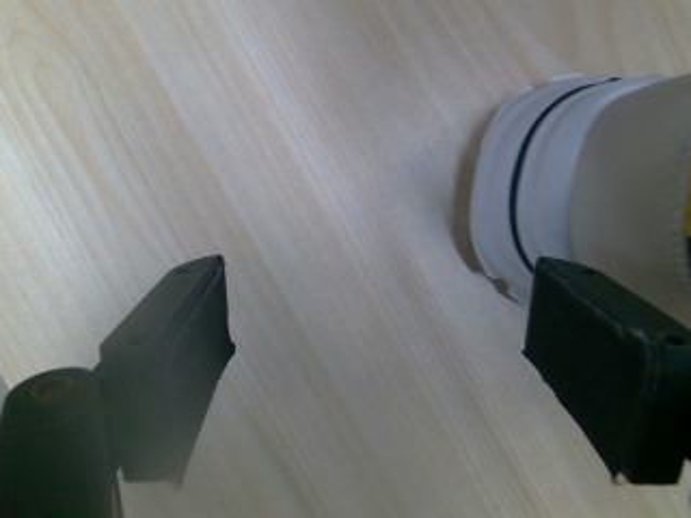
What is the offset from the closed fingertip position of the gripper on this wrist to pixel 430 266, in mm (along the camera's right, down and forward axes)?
(25, -4, 61)

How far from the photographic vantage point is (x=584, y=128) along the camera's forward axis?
125 millimetres

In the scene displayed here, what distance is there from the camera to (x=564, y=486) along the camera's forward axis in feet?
0.59

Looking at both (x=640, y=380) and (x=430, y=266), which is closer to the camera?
(x=640, y=380)

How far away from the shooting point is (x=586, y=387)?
0.08 meters

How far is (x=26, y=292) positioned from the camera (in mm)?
169

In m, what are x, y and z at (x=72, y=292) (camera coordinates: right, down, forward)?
(-0.100, 0.012, 0.169)

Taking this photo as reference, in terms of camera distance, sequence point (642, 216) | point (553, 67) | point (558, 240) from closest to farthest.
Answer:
point (642, 216), point (558, 240), point (553, 67)

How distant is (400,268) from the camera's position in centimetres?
17.4

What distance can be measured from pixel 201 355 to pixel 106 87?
0.13m

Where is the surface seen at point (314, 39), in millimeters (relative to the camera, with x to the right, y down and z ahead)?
(-11, -78, 165)

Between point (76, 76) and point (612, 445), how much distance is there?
7.52 inches

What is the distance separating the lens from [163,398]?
69 mm

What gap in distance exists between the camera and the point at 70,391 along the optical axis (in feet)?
0.21

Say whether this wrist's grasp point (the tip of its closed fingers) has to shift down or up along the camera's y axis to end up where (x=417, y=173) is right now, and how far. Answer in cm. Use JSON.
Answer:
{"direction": "up", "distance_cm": 3.7}

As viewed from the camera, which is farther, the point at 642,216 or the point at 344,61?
the point at 344,61

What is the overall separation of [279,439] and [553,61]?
169mm

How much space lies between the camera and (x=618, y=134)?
11.4 cm

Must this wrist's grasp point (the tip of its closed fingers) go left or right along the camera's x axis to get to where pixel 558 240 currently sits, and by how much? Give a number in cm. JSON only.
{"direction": "right", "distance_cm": 5.2}

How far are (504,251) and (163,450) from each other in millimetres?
115

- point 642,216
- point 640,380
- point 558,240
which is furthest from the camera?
point 558,240

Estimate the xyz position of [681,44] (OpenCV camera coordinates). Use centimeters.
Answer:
(11.7, -7.5, 16.5)

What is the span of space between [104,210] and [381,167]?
101mm

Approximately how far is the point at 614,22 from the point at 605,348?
0.14 m

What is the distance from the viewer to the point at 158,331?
0.238 feet

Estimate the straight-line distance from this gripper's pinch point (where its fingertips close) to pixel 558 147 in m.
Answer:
0.07

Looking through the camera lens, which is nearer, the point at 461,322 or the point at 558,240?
the point at 558,240
